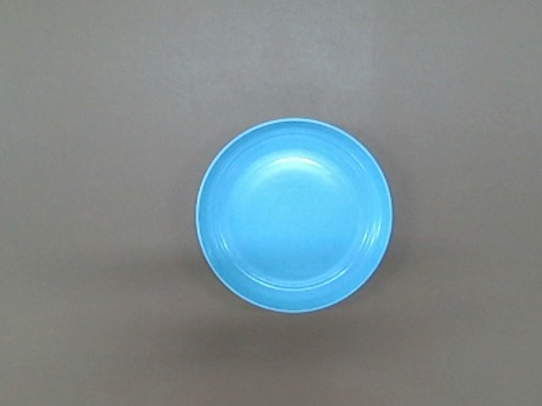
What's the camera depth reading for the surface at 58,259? 56.5 centimetres
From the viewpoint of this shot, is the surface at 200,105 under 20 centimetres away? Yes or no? no
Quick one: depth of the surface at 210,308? 56.9 centimetres
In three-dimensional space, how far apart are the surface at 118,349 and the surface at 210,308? 11.4 centimetres
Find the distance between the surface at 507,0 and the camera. 53.4 centimetres
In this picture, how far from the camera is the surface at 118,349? 57.5 centimetres
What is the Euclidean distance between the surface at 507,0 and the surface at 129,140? 40.0 centimetres
